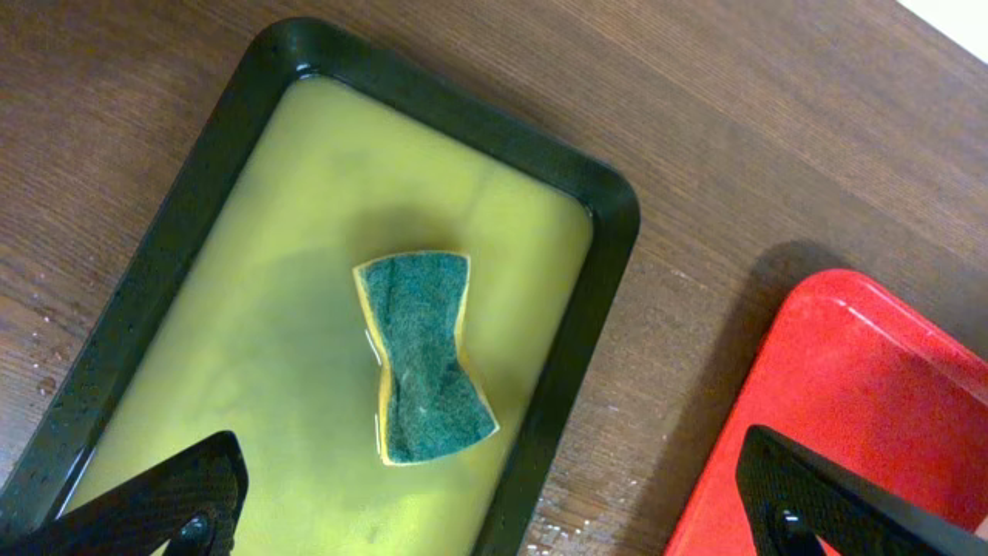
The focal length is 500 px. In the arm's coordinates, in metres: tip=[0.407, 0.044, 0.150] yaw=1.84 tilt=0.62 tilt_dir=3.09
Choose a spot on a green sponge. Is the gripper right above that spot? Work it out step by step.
Green sponge: at (434, 410)
Spot straight below the gripper: (430, 391)
Error right in the image ≈ 0.002 m
Error up in the image ≈ -0.008 m
Image right, in the arm's axes = (cos(yaw), sin(yaw)) = (cos(1.84), sin(1.84)) = (-0.266, 0.964)
Image up, in the arm's axes = (-sin(yaw), cos(yaw)) = (-0.964, -0.266)
Move = error right × image right + error up × image up = 0.002 × (-0.266, 0.964) + (-0.008) × (-0.964, -0.266) = (0.007, 0.004) m
Goal = tip + move = (0.407, 0.044) + (0.007, 0.004) = (0.414, 0.048) m
Distance to move = √(0.007² + 0.004²) = 0.008 m
Lined up (within 0.02 m)? 0.008 < 0.02, so yes
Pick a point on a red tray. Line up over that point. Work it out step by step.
Red tray: at (866, 385)
Spot straight below the gripper: (430, 391)
Error right in the image ≈ 0.272 m
Error up in the image ≈ -0.003 m
Image right, in the arm's axes = (cos(yaw), sin(yaw)) = (cos(1.84), sin(1.84)) = (-0.266, 0.964)
Image up, in the arm's axes = (-sin(yaw), cos(yaw)) = (-0.964, -0.266)
Move = error right × image right + error up × image up = 0.272 × (-0.266, 0.964) + (-0.003) × (-0.964, -0.266) = (-0.069, 0.263) m
Goal = tip + move = (0.407, 0.044) + (-0.069, 0.263) = (0.338, 0.307) m
Distance to move = √((-0.069)² + 0.263²) = 0.272 m
Already lined up (within 0.02 m)? 0.272 ≥ 0.02, so no
